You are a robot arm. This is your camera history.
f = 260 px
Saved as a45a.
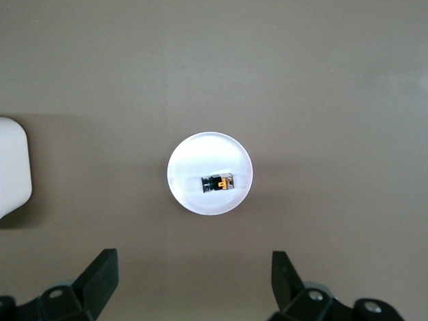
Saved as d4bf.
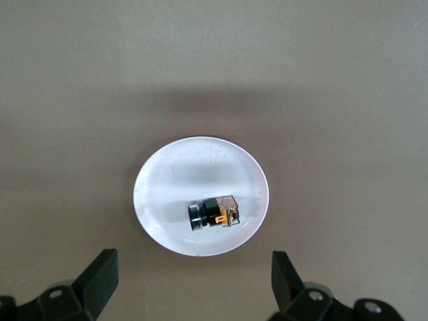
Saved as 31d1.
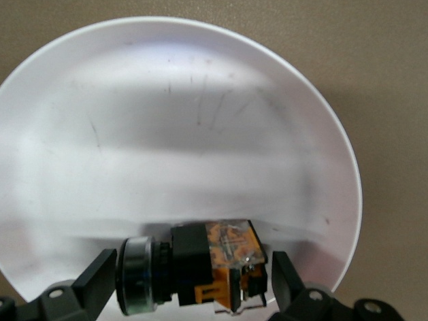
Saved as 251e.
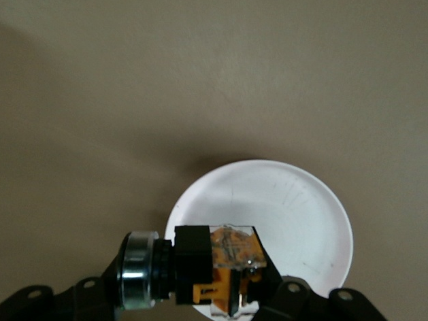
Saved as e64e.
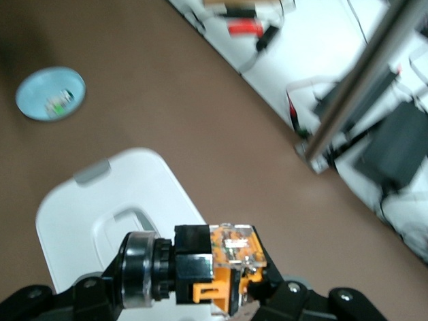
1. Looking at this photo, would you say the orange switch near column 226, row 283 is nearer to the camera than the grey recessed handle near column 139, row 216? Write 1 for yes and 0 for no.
1
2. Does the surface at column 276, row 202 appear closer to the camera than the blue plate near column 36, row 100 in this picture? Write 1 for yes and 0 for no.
1
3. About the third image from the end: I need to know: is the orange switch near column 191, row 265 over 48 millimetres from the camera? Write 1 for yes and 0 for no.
1
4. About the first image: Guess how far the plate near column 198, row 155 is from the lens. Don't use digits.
Five hundred eighty-one millimetres.
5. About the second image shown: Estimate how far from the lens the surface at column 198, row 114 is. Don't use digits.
Three hundred forty-one millimetres.
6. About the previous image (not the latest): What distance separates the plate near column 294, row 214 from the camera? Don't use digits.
Two hundred sixty-six millimetres.
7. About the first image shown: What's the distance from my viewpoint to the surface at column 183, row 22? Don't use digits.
Five hundred thirty-seven millimetres.
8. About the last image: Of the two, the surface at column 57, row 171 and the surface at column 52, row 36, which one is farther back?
The surface at column 52, row 36.
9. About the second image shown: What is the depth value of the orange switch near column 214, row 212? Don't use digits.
Three hundred fifty-two millimetres.
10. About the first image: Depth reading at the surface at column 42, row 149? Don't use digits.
Five hundred seventy-five millimetres.
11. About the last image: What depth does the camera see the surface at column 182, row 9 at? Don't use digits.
Nine hundred sixty millimetres.
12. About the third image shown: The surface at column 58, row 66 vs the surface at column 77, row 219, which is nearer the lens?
The surface at column 58, row 66.
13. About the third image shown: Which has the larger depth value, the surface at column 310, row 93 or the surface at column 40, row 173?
The surface at column 40, row 173.
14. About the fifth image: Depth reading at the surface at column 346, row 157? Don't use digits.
Six hundred fifty-nine millimetres.
